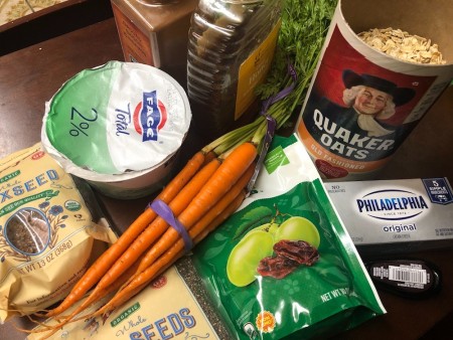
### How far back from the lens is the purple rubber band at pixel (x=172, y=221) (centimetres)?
Approx. 55.1 cm

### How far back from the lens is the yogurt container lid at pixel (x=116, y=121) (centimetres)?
Approx. 55.1 cm

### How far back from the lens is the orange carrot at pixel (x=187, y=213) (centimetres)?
Approx. 55.1 cm

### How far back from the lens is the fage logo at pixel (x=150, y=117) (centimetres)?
Approx. 55.4 cm

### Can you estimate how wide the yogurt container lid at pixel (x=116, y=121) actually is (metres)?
Approx. 0.119 m

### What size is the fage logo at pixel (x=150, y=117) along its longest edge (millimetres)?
Approx. 39 mm

